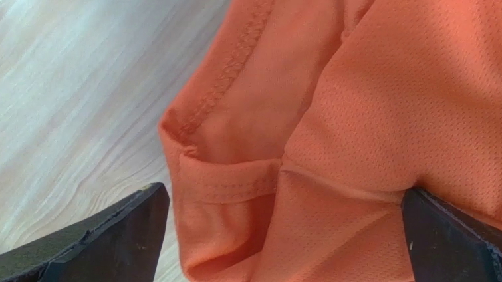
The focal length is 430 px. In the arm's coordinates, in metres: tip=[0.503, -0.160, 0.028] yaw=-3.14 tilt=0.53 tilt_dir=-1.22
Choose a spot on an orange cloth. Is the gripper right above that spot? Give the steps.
Orange cloth: pixel (465, 59)
Going straight down, the gripper lands at: (285, 197)
Gap right in the picture ≈ 0.050 m
Gap up in the picture ≈ 0.052 m
Picture right, in the arm's axes = (cos(yaw), sin(yaw)) = (cos(-3.14), sin(-3.14)) = (-1.000, -0.002)
Picture up, in the arm's axes = (-sin(yaw), cos(yaw)) = (0.002, -1.000)
Move = gap right × picture right + gap up × picture up = 0.050 × (-1.000, -0.002) + 0.052 × (0.002, -1.000) = (-0.050, -0.052) m
New position = tip + move = (0.503, -0.160) + (-0.050, -0.052) = (0.453, -0.212) m
Length of the move = √((-0.050)² + (-0.052)²) = 0.072 m
Lined up (within 0.02 m)? 0.072 ≥ 0.02, so no
